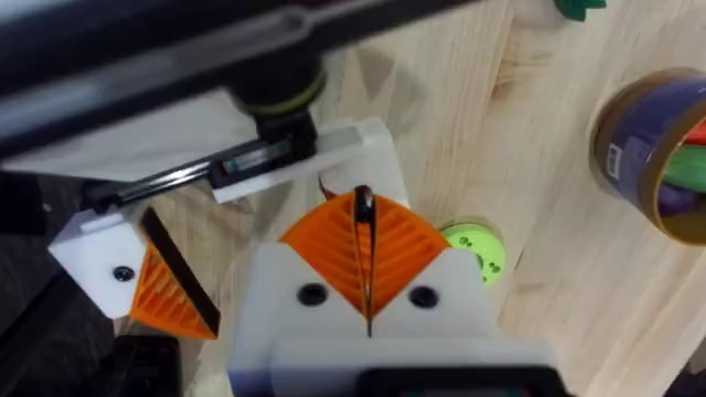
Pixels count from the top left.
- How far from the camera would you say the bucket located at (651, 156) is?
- 12.8 inches
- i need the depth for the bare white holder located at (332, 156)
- 7.4 inches
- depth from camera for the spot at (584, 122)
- 15.6 inches
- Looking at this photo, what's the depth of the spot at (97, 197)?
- 6.8 inches
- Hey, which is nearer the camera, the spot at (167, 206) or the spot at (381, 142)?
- The spot at (381, 142)
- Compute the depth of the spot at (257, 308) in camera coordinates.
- 5.4 inches
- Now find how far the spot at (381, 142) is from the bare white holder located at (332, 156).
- 1.0 inches
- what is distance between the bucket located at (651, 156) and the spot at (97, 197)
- 15.0 inches
